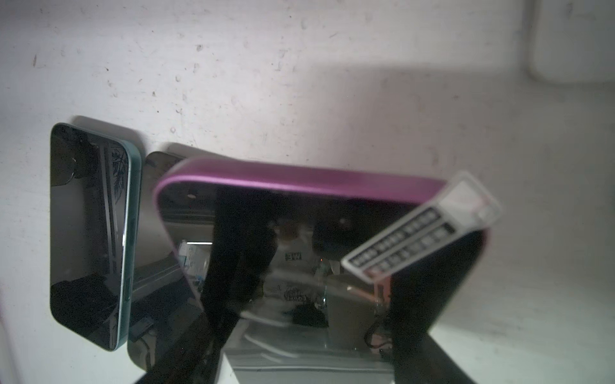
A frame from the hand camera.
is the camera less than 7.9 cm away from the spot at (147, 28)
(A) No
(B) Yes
(A)
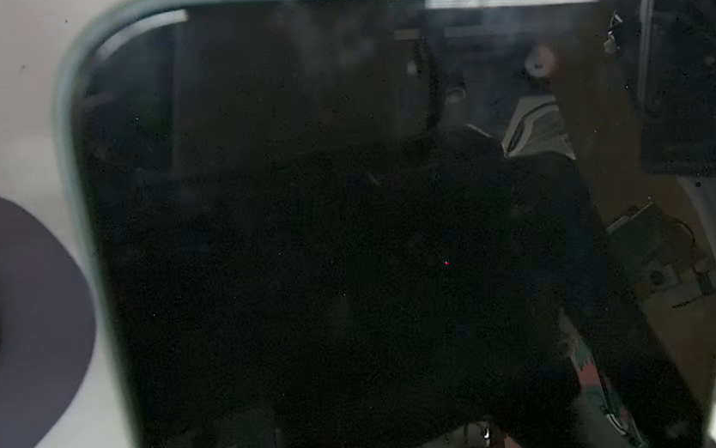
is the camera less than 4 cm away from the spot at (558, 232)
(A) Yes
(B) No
(B)
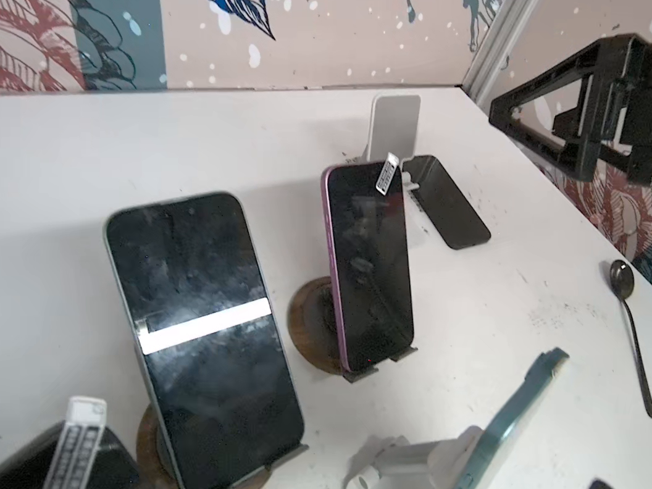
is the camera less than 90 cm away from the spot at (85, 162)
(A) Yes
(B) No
(A)
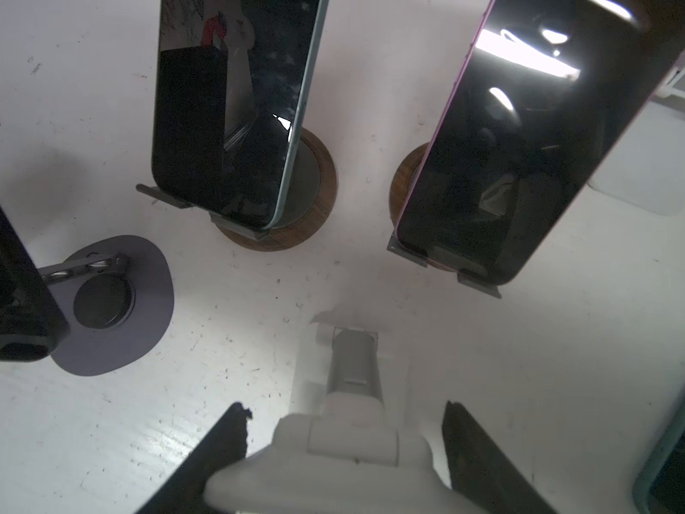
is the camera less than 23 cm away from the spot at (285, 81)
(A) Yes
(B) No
(A)
